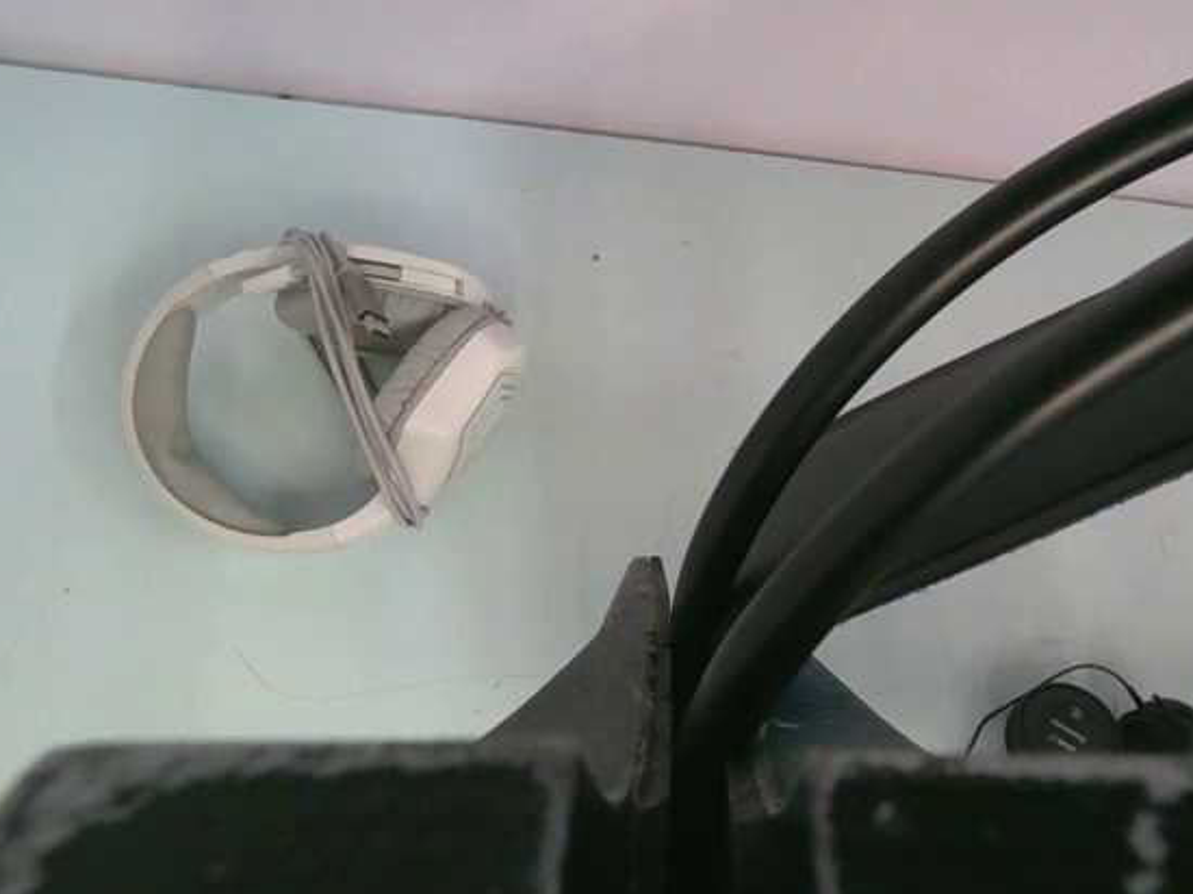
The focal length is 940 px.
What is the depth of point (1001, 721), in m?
0.61
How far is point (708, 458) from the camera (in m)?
0.62
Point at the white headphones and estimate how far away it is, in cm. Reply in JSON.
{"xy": [432, 324], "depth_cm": 50.5}
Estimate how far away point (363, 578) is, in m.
0.54
